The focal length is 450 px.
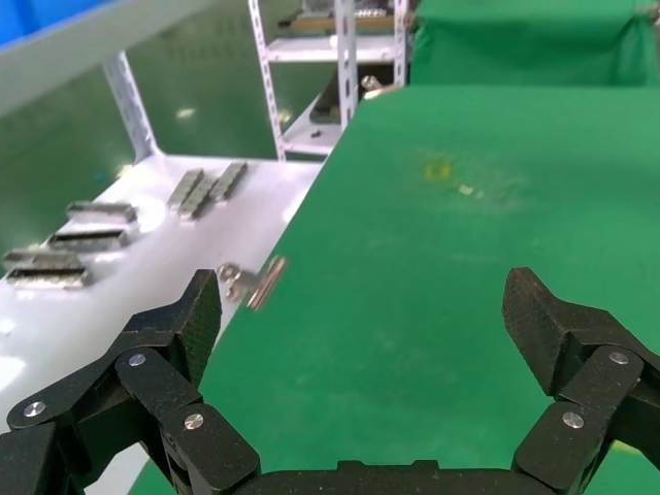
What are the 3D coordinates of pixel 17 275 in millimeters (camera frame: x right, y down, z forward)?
(-516, 47, 732)

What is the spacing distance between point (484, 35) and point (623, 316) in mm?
1089

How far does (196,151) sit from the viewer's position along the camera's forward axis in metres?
2.562

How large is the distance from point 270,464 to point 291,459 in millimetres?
16

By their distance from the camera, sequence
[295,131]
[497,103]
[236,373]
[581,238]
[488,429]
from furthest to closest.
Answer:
[295,131] → [497,103] → [581,238] → [236,373] → [488,429]

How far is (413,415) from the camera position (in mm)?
345

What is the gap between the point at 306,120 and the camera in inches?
78.65

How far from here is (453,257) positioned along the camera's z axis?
0.477 meters

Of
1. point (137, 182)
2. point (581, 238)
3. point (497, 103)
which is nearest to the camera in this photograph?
point (581, 238)

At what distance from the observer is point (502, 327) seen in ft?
1.312

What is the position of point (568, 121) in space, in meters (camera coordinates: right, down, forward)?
(0.363, -0.192, 0.681)

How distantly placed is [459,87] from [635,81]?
25.77 inches

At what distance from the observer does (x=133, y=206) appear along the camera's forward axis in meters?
0.844

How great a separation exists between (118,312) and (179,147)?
2134 millimetres

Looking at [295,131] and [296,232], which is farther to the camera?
[295,131]

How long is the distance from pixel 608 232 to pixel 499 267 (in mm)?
136

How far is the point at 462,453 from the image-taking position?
1.048 ft

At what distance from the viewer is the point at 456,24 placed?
1.257m

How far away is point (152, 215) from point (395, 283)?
0.569 metres

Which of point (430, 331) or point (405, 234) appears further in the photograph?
point (405, 234)

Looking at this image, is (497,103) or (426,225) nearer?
(426,225)

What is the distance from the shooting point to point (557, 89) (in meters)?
0.769

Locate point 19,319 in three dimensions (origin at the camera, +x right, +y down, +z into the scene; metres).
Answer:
(-0.471, 0.109, 0.672)
